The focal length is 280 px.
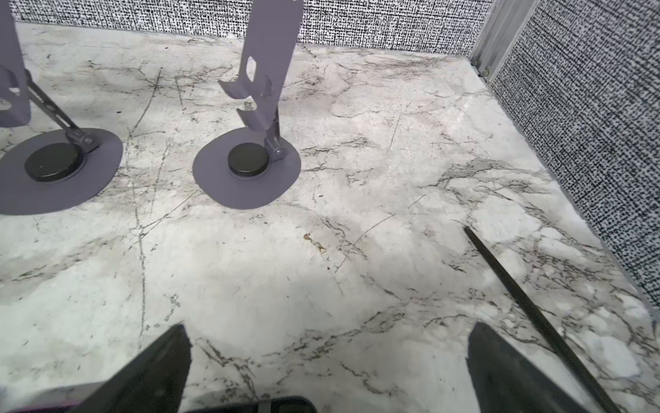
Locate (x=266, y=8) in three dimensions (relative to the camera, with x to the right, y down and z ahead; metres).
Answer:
(-0.039, -0.113, 0.161)

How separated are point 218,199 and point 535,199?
265 mm

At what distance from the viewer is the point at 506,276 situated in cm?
20.1

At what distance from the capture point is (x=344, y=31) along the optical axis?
391 mm

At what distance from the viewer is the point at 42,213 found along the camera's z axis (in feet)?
0.612

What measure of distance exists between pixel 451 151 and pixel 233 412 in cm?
25.2

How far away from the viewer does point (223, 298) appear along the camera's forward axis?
0.173 m

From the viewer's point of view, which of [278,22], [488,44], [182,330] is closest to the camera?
[182,330]

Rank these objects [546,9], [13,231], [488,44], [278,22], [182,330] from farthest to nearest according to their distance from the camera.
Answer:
[488,44] > [546,9] > [13,231] > [278,22] > [182,330]

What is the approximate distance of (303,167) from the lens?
237mm

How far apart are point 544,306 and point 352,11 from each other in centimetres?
38.1

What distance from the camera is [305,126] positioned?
0.872ft

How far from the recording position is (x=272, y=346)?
0.163m

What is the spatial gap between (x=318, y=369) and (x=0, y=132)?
0.985ft

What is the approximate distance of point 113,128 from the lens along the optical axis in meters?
0.236

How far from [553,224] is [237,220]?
0.252m

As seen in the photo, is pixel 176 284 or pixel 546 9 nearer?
pixel 176 284

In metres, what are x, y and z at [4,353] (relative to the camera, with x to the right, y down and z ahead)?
(-0.164, 0.069, 0.145)

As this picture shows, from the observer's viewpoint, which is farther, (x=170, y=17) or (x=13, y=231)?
(x=170, y=17)

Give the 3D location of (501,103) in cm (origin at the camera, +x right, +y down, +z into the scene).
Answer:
(26.0, -14.7, 41.8)

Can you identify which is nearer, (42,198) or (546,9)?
(42,198)

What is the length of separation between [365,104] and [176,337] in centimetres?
26.4

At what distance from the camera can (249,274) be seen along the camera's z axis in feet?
0.598
